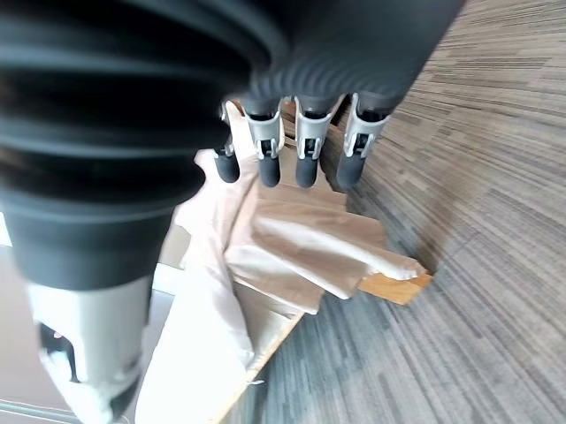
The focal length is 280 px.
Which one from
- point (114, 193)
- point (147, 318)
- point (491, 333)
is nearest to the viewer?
point (114, 193)

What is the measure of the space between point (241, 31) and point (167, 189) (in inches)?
1.47

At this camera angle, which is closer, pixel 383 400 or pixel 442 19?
pixel 442 19

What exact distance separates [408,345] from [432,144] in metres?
0.657

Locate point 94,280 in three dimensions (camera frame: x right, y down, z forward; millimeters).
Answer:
(-46, 15, 74)

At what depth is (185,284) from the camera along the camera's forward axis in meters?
0.762

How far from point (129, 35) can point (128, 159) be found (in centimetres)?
2.2

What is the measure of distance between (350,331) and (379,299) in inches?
6.49

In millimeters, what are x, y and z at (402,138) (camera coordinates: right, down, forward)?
(531, -348, 1119)

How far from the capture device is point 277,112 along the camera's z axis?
5.37 inches

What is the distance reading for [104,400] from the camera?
119mm

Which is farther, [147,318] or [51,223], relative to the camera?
[147,318]

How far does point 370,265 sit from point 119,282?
681mm

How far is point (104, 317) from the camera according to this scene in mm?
83

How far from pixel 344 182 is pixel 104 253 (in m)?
0.130

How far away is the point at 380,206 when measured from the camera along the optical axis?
42.50 inches

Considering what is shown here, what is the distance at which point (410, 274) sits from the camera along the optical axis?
67.3 cm

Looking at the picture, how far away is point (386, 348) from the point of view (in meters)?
0.809

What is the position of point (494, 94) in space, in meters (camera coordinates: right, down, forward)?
(0.640, -0.374, 0.793)

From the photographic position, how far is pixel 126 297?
8.3 cm

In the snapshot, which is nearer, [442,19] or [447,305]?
[442,19]

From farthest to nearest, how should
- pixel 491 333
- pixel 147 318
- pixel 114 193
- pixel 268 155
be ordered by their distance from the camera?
pixel 491 333, pixel 268 155, pixel 147 318, pixel 114 193

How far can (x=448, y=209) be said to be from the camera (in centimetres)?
79.2
